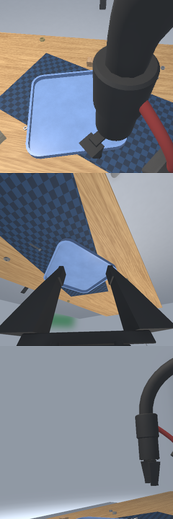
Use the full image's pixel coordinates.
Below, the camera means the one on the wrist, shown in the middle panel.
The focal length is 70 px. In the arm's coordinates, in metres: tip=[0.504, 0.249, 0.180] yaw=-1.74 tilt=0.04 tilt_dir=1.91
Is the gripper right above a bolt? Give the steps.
Bolt: at (35, 246)
Spot straight below the gripper: (86, 237)
Gap right in the image: about -0.173 m
Gap up in the image: about -0.028 m
Image right, in the arm's axes = (cos(yaw), sin(yaw)) = (cos(-1.74), sin(-1.74)) = (-0.168, -0.986)
Image up, in the arm's axes = (-sin(yaw), cos(yaw)) = (0.986, -0.168)
Move = gap right * image right + gap up * image up = -0.173 * (-0.168, -0.986) + (-0.028) * (0.986, -0.168) = (0.001, 0.175) m
New position = tip + move = (0.504, 0.249) + (0.001, 0.175) = (0.505, 0.424) m
Distance to move = sqrt(0.001^2 + 0.175^2) = 0.175 m
Lined up (within 0.02 m)? 0.175 >= 0.02, so no
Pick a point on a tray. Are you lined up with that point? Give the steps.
Tray: at (78, 266)
Spot straight below the gripper: (86, 237)
Gap right in the image: about -0.036 m
Gap up in the image: about -0.124 m
Image right, in the arm's axes = (cos(yaw), sin(yaw)) = (cos(-1.74), sin(-1.74)) = (-0.168, -0.986)
Image up, in the arm's axes = (-sin(yaw), cos(yaw)) = (0.986, -0.168)
Move = gap right * image right + gap up * image up = -0.036 * (-0.168, -0.986) + (-0.124) * (0.986, -0.168) = (-0.116, 0.056) m
New position = tip + move = (0.504, 0.249) + (-0.116, 0.056) = (0.388, 0.305) m
Distance to move = sqrt((-0.116)^2 + 0.056^2) = 0.129 m
Lined up (within 0.02 m)? 0.129 >= 0.02, so no
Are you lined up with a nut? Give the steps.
Nut: at (6, 259)
Spot straight below the gripper: (86, 237)
Gap right in the image: about -0.309 m
Gap up in the image: about -0.080 m
Image right, in the arm's axes = (cos(yaw), sin(yaw)) = (cos(-1.74), sin(-1.74)) = (-0.168, -0.986)
Image up, in the arm's axes = (-sin(yaw), cos(yaw)) = (0.986, -0.168)
Move = gap right * image right + gap up * image up = -0.309 * (-0.168, -0.986) + (-0.080) * (0.986, -0.168) = (-0.027, 0.318) m
New position = tip + move = (0.504, 0.249) + (-0.027, 0.318) = (0.477, 0.567) m
Distance to move = sqrt((-0.027)^2 + 0.318^2) = 0.319 m
Lined up (within 0.02 m)? 0.319 >= 0.02, so no
